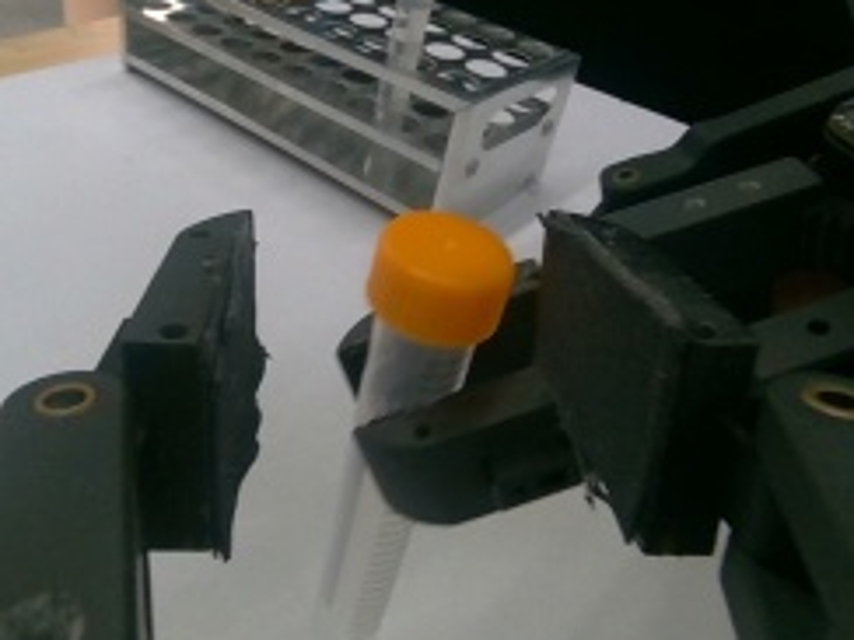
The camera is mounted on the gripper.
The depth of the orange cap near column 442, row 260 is 11.5 centimetres.
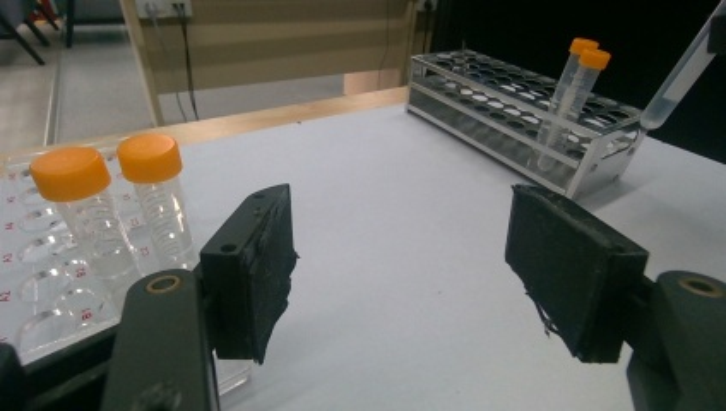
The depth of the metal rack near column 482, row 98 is 42.6 centimetres.
